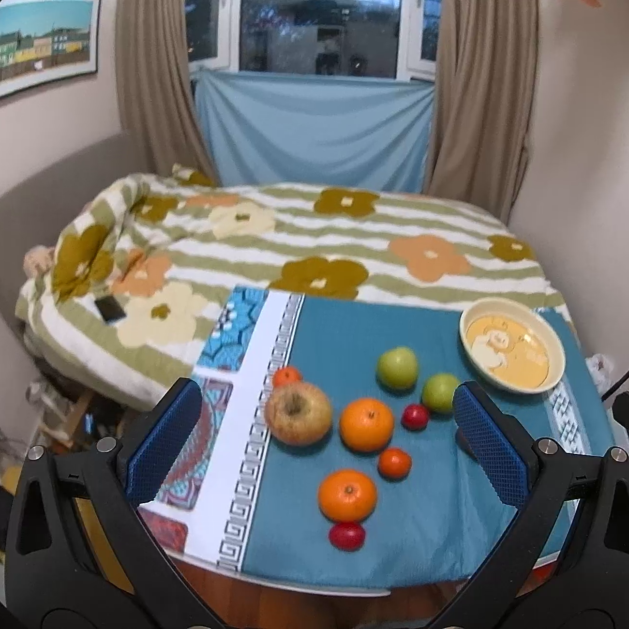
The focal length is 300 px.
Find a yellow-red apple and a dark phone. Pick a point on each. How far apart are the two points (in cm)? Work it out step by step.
Yellow-red apple: at (298, 412), depth ≈ 28.9 cm
Dark phone: at (109, 307), depth ≈ 72.0 cm
Gap across the image ≈ 63.1 cm
Depth gap = 72.0 - 28.9 = 43.1 cm
Straight-line distance = sqrt(gap across the image^2 + depth gap^2) = sqrt(63.1^2 + 43.1^2) = 76.4 cm
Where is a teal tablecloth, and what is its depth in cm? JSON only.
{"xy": [427, 542], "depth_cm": 21.9}
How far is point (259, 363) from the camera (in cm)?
40.1
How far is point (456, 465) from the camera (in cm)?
29.0
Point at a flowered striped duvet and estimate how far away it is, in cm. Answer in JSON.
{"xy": [321, 242], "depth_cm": 101.1}
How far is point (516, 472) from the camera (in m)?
0.060
